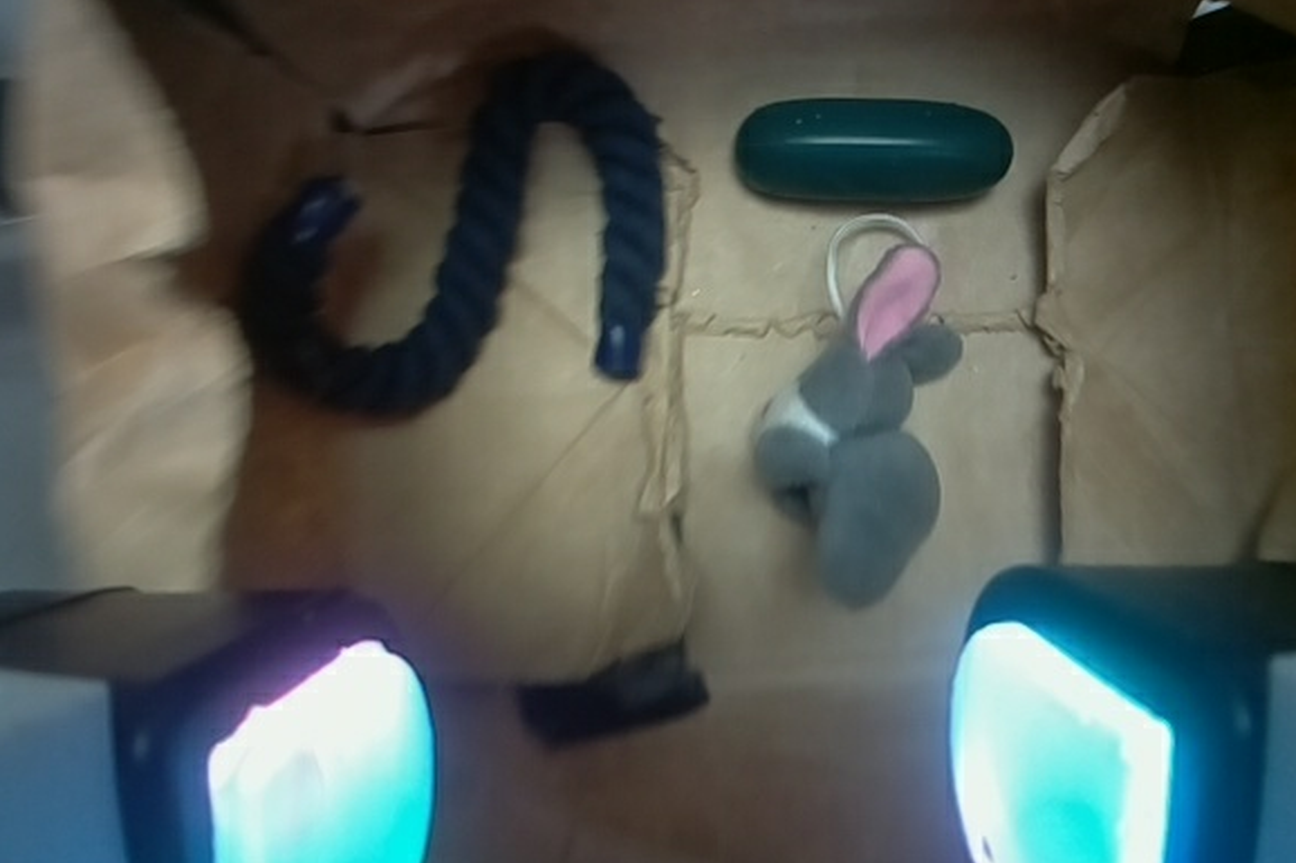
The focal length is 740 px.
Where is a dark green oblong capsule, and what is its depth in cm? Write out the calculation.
Position in the image: (821, 146)
Opposite edges: (736, 151), (1012, 151)
Size in pixels = 1012 - 736 = 276 px
Actual size ≈ 7.1 cm
Distance = focal length * actual size / size in pixels = 740 * 7.1 / 276 = 19.0 cm
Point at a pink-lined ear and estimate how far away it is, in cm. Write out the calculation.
Position in the image: (898, 297)
Opposite edges: (861, 345), (930, 251)
Size in pixels = sqrt((930 - 861)^2 + (345 - 251)^2) = 117 px
Actual size ≈ 2.6 cm
Distance = focal length * actual size / size in pixels = 740 * 2.6 / 117 = 16.4 cm
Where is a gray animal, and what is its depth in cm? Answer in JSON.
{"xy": [837, 460], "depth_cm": 16.5}
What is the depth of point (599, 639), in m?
0.196
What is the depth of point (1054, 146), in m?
0.200
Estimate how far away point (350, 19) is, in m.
0.161
